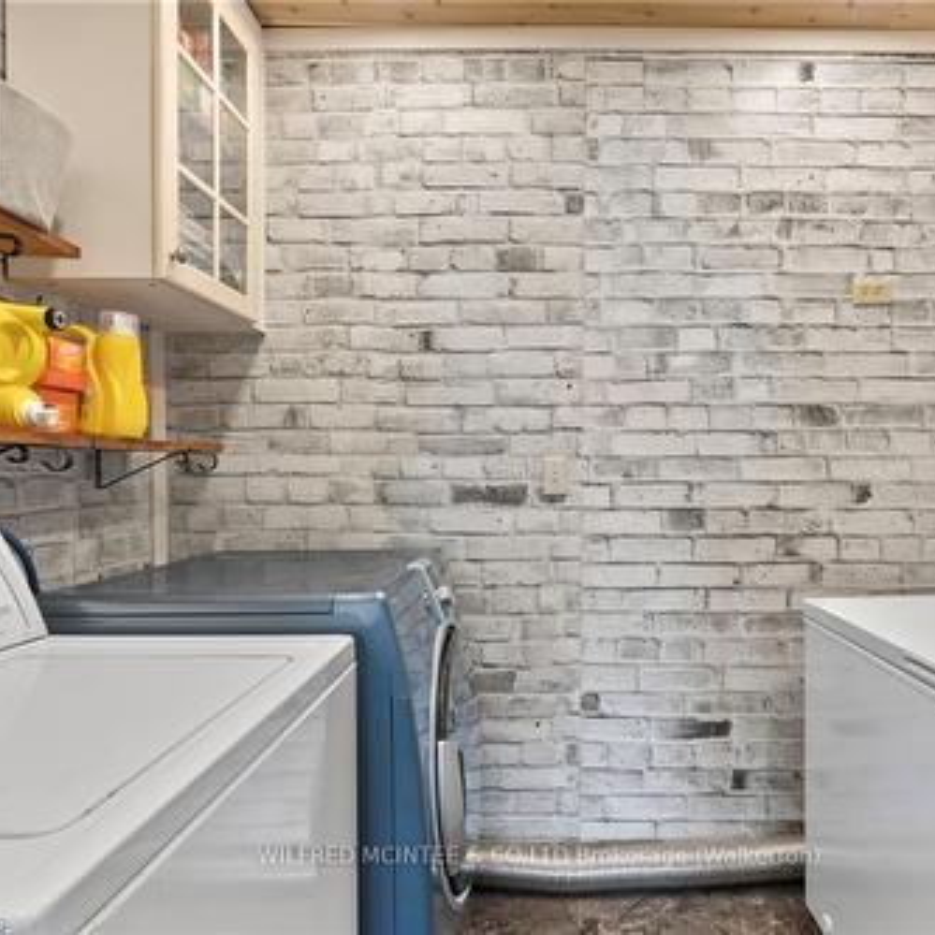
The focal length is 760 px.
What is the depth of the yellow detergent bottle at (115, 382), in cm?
158.8
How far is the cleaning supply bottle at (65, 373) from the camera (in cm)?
146.2
